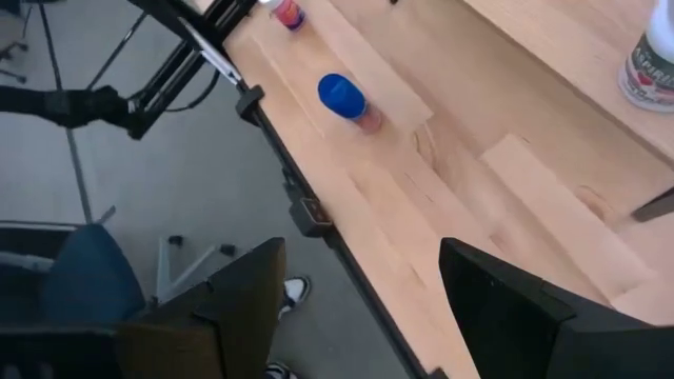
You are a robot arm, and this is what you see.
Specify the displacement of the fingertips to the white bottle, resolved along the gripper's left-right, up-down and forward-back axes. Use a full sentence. The fingertips will meet the white bottle after a gripper-frame move of 16.3 centimeters right, 5.1 centimeters up and 10.3 centimeters forward.
